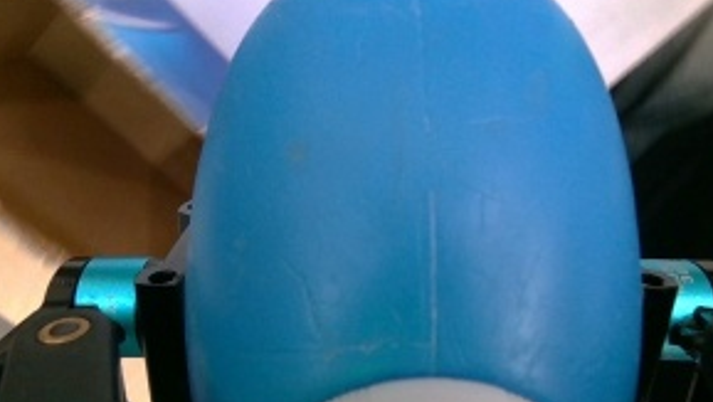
Prompt: In this picture, how far from the camera is point column 709, row 351? Tell me briefly.
Response: 0.073 m or so.

Prompt: what's the real distance point column 344, row 274 to point column 613, row 208
Answer in a sentence.
Response: It's about 0.038 m.

Prompt: i need the depth for point column 70, row 341
Tell me briefly.
Response: About 0.069 m.

Prompt: How far from the camera would you say point column 181, row 284 is? Answer in a sentence.
Response: The depth is 0.084 m.

Prompt: In this image, is point column 474, row 371 over 0.12 m away from the camera?
Response: no

Prompt: If I drew a straight line from point column 70, row 341 to point column 610, row 265, how long would it be? Tell me briefly.
Response: Close to 0.073 m.

Prompt: Is point column 613, row 208 more distant from the camera than 0.2 m?
Response: no

Prompt: How far is point column 474, row 371 located from point column 181, row 284? Tell me briefly.
Response: 0.047 m or so.

